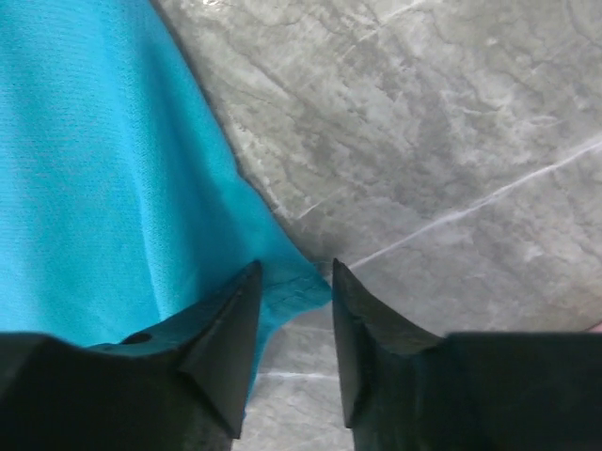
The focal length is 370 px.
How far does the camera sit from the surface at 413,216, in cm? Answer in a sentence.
The surface at 413,216 sits 14.6 cm from the camera.
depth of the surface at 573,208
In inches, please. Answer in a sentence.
The camera is separated from the surface at 573,208 by 5.9 in.
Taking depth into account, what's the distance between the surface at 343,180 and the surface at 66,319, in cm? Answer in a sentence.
The straight-line distance between the surface at 343,180 and the surface at 66,319 is 12.8 cm.
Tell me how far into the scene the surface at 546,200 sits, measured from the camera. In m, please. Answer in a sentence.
The camera sees the surface at 546,200 at a depth of 0.148 m.
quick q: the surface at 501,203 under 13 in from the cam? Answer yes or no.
Yes
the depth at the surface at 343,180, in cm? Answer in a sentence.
Along the camera's viewing axis, the surface at 343,180 is 13.8 cm out.
